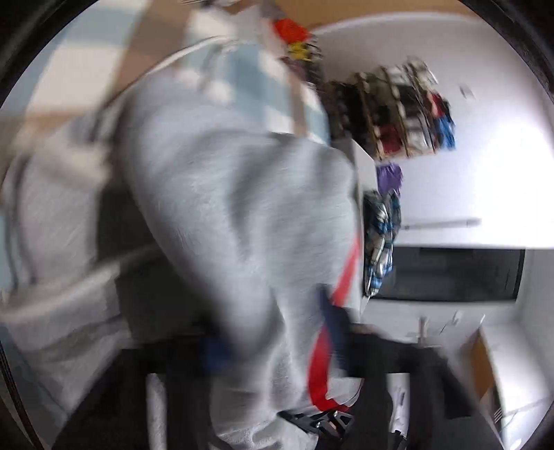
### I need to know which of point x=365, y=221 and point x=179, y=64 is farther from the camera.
point x=365, y=221

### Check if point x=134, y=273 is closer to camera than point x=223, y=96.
yes

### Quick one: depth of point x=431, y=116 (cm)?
88.2 cm

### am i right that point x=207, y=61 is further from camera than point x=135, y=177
yes

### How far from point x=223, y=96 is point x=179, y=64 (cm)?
6.4 cm

